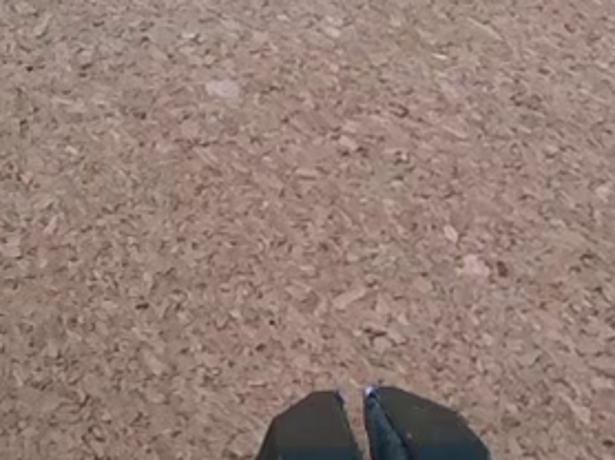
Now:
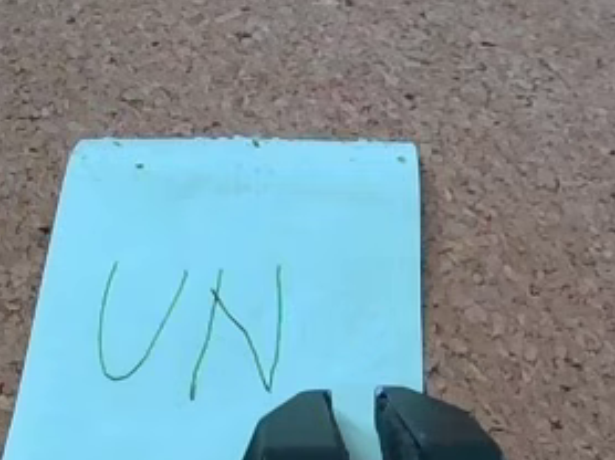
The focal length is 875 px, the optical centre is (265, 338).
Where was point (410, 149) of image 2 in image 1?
out of view
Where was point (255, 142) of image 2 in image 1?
out of view
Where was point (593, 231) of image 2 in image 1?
out of view
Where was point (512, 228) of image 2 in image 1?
out of view
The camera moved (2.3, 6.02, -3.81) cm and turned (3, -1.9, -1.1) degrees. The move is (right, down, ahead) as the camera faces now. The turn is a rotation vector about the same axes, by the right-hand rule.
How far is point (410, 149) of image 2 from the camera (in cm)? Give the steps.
Same point in image 1: out of view, so can't triangulate
Depth ≈ 13.6 cm
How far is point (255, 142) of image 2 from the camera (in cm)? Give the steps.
Same point in image 1: out of view, so can't triangulate
Depth ≈ 13.7 cm
